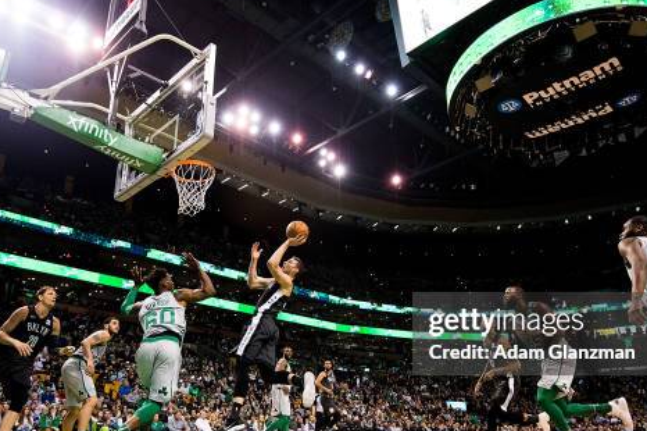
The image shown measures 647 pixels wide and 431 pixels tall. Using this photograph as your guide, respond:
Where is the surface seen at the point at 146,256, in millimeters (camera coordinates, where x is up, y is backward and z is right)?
(-1866, -24170, -7989)

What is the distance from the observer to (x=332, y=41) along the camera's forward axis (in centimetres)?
1733

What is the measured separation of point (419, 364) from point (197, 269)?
32112 mm

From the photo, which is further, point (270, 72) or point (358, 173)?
point (358, 173)

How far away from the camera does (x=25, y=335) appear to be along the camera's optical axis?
18.9ft

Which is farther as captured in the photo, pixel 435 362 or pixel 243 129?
pixel 435 362

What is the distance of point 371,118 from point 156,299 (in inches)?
669

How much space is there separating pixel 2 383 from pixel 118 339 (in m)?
16.0

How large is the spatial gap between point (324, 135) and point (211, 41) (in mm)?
8302

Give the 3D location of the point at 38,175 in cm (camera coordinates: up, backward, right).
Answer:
(177, -2455, -1293)

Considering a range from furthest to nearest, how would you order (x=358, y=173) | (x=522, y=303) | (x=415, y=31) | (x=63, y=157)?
(x=358, y=173) → (x=63, y=157) → (x=415, y=31) → (x=522, y=303)

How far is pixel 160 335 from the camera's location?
15.4 ft

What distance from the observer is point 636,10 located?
7.79 m

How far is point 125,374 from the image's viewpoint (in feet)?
57.1

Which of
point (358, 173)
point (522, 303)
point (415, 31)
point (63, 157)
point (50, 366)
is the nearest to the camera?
point (522, 303)

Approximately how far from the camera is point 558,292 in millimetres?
32508

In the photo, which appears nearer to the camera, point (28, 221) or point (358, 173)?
point (28, 221)

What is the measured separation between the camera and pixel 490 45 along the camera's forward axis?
860cm

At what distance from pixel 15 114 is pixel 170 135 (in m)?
2.33

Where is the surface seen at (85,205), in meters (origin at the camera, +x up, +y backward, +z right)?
(0.44, -23.80, -10.51)

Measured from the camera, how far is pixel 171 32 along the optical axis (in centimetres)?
1721

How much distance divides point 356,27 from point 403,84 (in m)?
3.25

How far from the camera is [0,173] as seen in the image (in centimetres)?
2332
